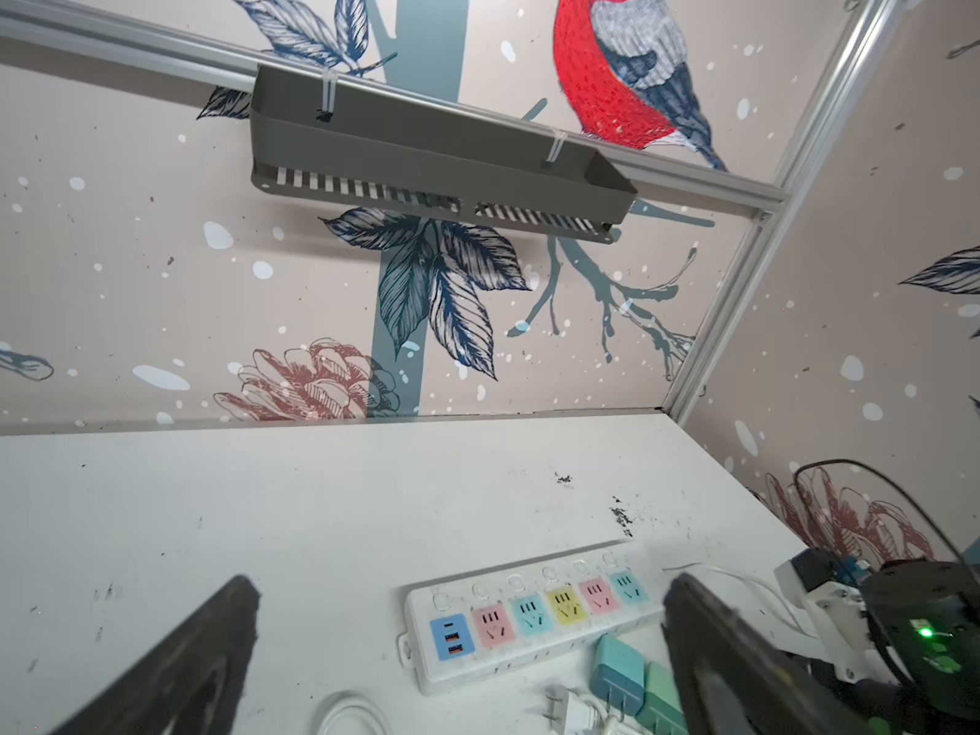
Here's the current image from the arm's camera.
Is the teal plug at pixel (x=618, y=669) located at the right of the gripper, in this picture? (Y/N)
Y
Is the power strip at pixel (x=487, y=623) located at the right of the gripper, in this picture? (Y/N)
Y
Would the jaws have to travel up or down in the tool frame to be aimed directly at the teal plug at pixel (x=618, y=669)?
down
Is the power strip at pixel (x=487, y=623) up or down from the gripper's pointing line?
down
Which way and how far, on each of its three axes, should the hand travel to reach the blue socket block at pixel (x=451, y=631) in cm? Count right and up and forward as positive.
-0.4, -28.9, 17.1
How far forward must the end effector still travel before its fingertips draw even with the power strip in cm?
18.1
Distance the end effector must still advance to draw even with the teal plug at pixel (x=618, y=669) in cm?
15.7
